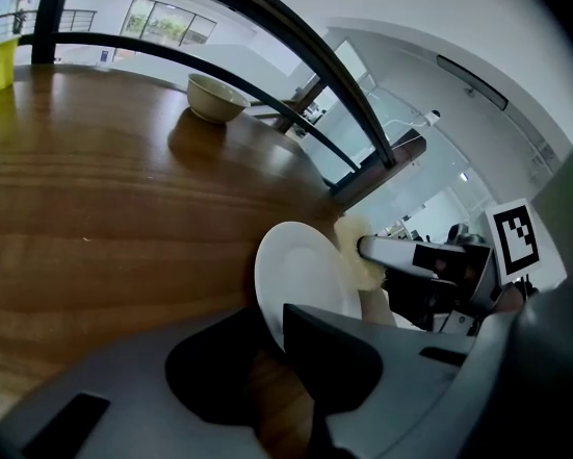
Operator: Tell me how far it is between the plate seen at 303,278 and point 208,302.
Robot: 3.6 in
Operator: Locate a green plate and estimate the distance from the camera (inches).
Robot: can't see any green plate
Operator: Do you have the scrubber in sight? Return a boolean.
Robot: true
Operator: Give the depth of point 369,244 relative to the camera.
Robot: 6.1 in
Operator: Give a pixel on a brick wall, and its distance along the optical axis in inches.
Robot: not in the image
